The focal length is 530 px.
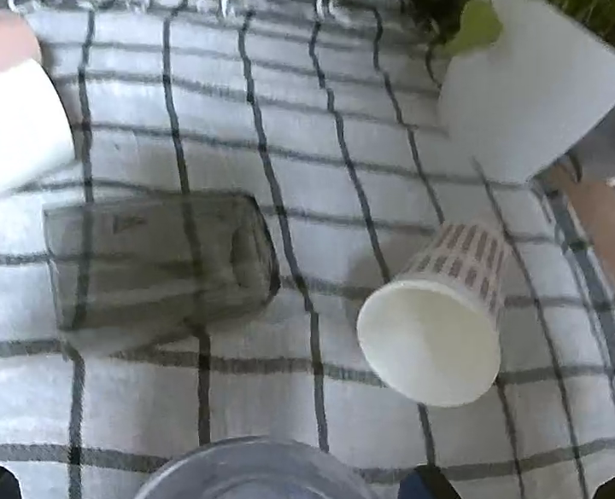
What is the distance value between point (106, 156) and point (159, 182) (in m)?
0.04

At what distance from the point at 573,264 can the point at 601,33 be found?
0.18 m

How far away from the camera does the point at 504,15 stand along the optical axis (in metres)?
0.33

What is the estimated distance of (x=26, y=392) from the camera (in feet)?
0.67

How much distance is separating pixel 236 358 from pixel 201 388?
0.93 inches

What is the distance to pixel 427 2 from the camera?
18.44 inches

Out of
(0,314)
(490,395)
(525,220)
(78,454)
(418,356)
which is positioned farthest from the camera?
(525,220)

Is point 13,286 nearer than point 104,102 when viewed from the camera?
Yes

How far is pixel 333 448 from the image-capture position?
23.8 cm

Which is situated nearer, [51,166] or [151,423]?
[151,423]

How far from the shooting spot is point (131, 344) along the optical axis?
0.756 feet

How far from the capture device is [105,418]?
0.21 metres

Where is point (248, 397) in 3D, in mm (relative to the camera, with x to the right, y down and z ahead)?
(-27, 70, 239)

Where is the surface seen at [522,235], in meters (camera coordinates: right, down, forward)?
(0.167, -0.015, 0.384)

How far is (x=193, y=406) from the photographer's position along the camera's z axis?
22.8 centimetres

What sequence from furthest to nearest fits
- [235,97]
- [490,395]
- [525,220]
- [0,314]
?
1. [525,220]
2. [235,97]
3. [490,395]
4. [0,314]

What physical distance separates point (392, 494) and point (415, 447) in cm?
2.9

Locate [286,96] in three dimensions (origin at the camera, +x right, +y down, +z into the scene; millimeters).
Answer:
(-13, -115, 385)

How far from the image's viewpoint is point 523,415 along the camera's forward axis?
287mm

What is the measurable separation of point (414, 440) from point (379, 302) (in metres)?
0.07

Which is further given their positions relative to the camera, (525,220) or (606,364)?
(525,220)

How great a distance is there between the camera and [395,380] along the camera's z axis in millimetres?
267

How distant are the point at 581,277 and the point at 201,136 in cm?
30.6
